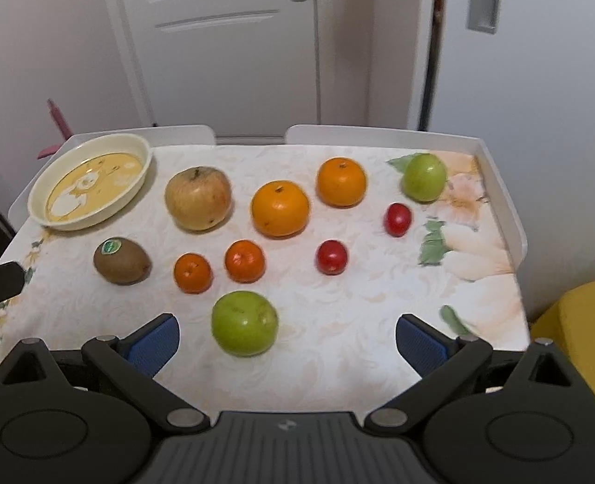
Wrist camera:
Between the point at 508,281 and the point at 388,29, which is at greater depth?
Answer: The point at 388,29.
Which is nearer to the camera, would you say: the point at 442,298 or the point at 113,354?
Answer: The point at 113,354.
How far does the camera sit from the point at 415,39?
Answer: 40.8 centimeters.
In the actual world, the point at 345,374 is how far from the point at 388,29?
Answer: 71.9 centimeters.
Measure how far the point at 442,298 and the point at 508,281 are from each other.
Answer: 8.1 centimeters.
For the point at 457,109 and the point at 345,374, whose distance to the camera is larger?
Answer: The point at 457,109.
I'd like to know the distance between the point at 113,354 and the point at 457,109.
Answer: 53.6 centimeters.
